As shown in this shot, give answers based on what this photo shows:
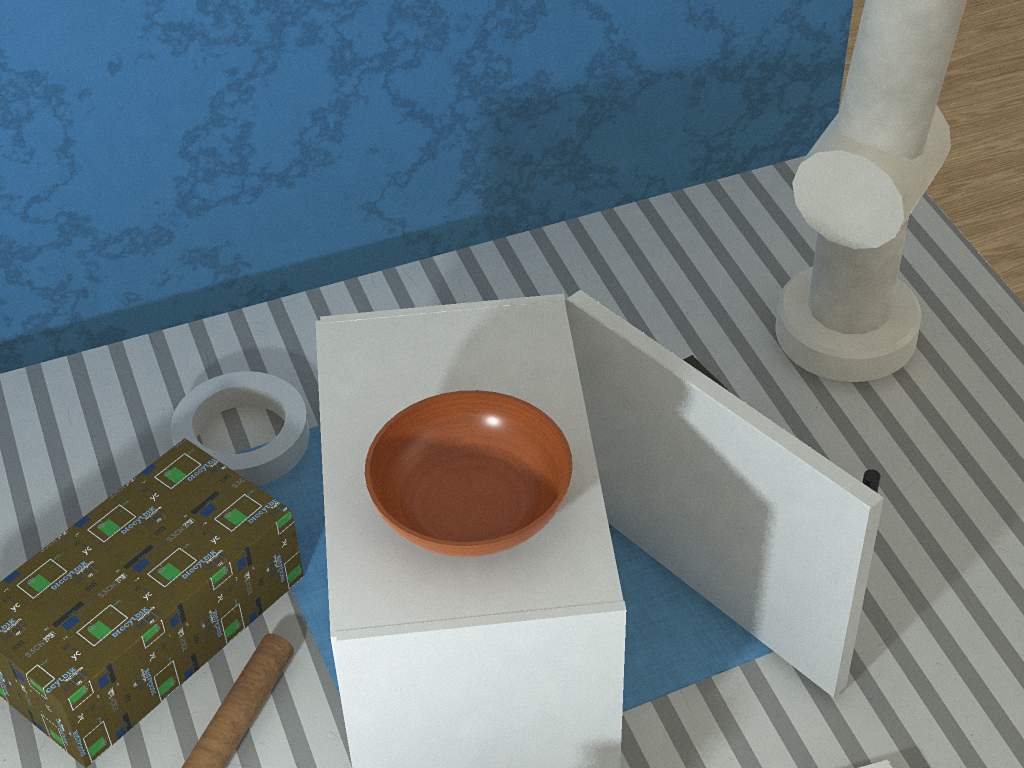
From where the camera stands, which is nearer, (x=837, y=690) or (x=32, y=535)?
(x=837, y=690)

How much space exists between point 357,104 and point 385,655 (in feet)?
2.163

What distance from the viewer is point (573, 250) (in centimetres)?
157.9

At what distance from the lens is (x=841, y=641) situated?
118.4 centimetres

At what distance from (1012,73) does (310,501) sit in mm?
2029

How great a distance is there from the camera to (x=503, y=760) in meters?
1.132

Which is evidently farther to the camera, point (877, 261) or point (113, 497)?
point (877, 261)

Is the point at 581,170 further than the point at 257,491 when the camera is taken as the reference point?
Yes

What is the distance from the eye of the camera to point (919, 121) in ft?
4.226

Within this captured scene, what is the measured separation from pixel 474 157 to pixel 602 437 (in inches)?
17.56

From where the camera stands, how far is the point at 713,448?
117.9 cm

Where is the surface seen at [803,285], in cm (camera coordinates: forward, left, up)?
(148.7, -25.1, 8.5)

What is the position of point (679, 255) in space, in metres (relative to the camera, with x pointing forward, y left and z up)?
(1.571, -0.152, 0.117)

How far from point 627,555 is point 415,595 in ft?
1.055

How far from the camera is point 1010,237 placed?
106.45 inches

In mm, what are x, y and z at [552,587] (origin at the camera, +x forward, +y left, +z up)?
(1043, -24, -123)

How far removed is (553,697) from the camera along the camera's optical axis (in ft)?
3.564

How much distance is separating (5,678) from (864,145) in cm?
73.7

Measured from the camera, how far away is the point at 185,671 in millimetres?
1250

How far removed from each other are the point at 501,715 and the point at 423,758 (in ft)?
0.214

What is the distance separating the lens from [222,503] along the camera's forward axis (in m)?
1.269

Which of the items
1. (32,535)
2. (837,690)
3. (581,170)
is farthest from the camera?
(581,170)

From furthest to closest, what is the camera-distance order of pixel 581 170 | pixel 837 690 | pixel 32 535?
pixel 581 170 → pixel 32 535 → pixel 837 690
